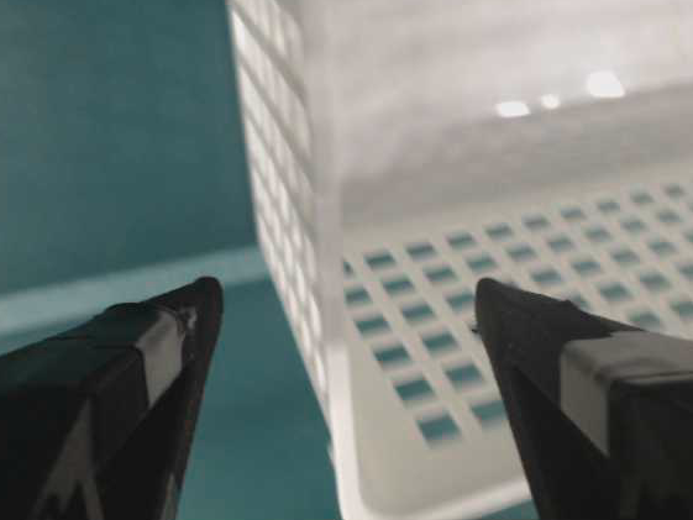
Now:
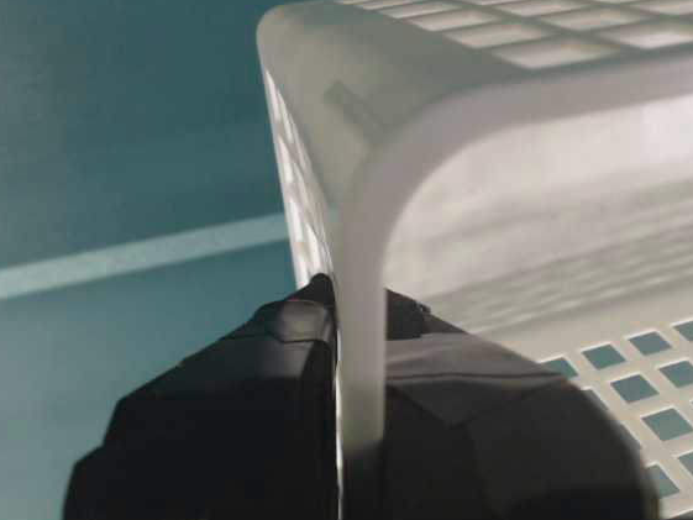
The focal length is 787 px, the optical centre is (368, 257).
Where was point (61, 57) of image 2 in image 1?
[113, 32]
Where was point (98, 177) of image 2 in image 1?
[145, 182]
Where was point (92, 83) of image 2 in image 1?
[147, 66]
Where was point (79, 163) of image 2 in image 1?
[124, 164]
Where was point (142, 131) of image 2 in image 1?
[203, 129]
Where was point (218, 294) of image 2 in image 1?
[271, 325]
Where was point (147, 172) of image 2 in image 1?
[204, 178]
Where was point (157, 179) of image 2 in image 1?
[215, 188]
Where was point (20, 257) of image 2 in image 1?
[42, 276]
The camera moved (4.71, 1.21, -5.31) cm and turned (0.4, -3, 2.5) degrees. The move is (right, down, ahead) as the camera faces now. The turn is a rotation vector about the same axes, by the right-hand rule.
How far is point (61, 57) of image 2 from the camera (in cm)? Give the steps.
Same point in image 1: (113, 32)
Lens distortion: small
With the camera's turn undone = (113, 32) rotated by (-0.4, 3, -2.5) degrees = (149, 52)
Disparity in x = 149 - 61 = 88 px
Pixels from centre = 149 - 368 = -219 px
Depth = (focal length × move right - pixels from centre × move ahead) / disparity = (787 × 4.71 - (-219) × (-5.31)) / 88 = (3706.77 - 1162.89) / 88 = 2543.88 / 88 = 28.9 cm
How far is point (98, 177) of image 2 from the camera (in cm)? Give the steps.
Same point in image 1: (145, 182)
Lens distortion: small
With the camera's turn undone = (145, 182) rotated by (-0.4, 3, -2.5) degrees = (186, 197)
Disparity in x = 186 - 98 = 88 px
Pixels from centre = 186 - 368 = -182 px
Depth = (focal length × move right - pixels from centre × move ahead) / disparity = (787 × 4.71 - (-182) × (-5.31)) / 88 = (3706.77 - 966.42) / 88 = 2740.35 / 88 = 31.1 cm
